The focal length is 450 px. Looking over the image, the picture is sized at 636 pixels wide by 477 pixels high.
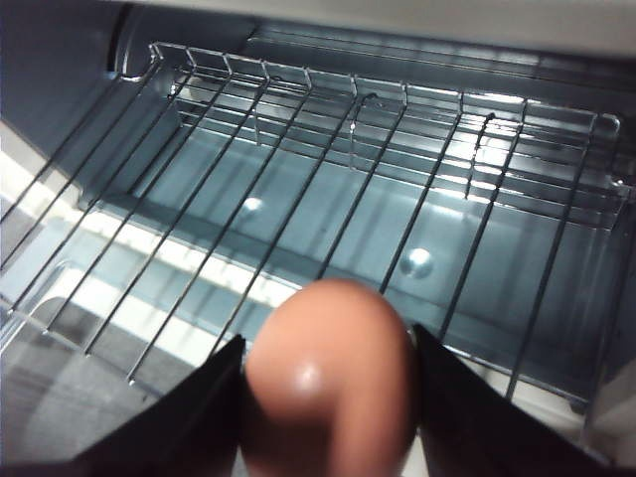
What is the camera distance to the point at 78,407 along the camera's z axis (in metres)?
0.24

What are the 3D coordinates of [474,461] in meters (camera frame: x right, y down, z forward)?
(0.025, 0.037, 0.075)

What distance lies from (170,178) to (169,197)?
0.050ft

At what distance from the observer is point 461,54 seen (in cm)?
30.8

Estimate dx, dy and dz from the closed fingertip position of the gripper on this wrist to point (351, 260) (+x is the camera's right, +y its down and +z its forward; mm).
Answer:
(13, -17, 122)

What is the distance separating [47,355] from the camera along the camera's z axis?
26.2cm

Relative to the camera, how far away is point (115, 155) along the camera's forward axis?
279mm

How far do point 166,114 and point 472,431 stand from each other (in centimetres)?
28.7

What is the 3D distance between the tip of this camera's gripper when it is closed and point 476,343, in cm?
10.8

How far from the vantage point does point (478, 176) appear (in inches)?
9.88

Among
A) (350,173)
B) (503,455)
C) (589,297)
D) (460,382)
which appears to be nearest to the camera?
(503,455)

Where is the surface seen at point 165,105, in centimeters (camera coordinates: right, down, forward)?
(-10.6, -8.7, 29.9)

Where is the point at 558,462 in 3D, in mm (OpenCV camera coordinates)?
(34, 33, 66)

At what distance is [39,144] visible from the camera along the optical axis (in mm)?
235

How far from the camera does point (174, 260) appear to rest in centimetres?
25.2

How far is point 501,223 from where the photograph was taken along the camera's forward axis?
235 mm

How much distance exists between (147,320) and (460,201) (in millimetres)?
185

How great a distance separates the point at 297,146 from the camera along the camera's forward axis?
0.30 metres

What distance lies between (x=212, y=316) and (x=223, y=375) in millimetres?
149

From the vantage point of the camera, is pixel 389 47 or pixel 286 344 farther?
pixel 389 47

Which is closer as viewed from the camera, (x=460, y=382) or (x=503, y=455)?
(x=503, y=455)

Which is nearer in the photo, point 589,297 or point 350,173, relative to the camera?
point 589,297

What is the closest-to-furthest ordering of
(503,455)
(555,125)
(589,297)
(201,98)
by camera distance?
(503,455)
(589,297)
(555,125)
(201,98)

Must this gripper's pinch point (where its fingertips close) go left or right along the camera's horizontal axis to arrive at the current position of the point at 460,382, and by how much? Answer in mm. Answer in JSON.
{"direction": "right", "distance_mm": 26}

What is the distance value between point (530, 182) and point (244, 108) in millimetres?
190

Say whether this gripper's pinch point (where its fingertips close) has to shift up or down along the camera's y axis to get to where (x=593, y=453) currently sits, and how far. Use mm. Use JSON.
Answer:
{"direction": "down", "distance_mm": 49}

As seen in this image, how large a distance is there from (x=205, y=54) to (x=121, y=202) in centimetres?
10.6
